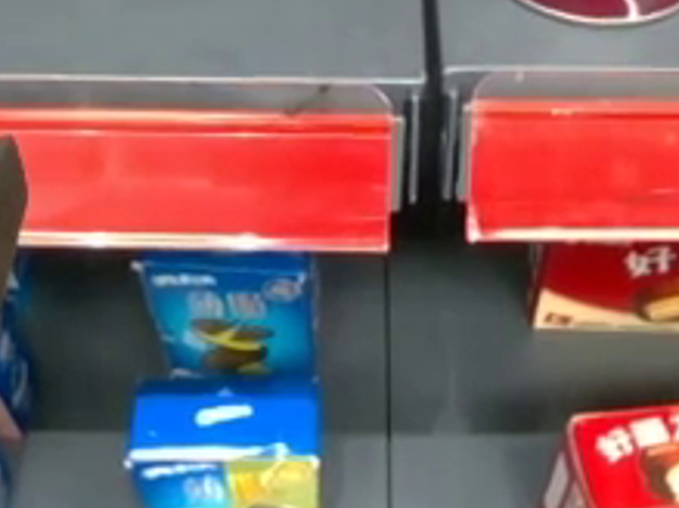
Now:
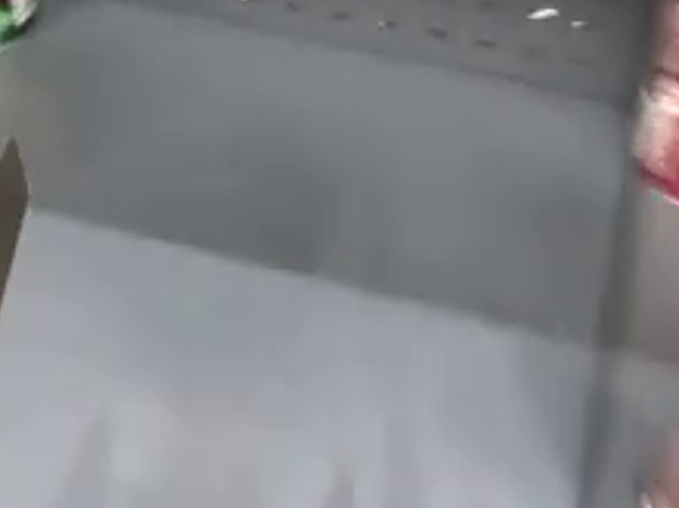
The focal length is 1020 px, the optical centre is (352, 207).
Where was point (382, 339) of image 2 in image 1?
out of view
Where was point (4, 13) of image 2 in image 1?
out of view
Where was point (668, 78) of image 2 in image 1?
out of view
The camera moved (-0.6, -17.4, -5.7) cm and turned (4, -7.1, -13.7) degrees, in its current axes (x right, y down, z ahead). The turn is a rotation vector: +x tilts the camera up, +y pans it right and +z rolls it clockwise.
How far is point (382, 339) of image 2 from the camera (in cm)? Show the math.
In image 1: out of view, so can't triangulate
Estimated depth ≈ 44.4 cm
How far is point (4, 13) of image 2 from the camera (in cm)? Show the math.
In image 1: out of view, so can't triangulate
Estimated depth ≈ 52.9 cm
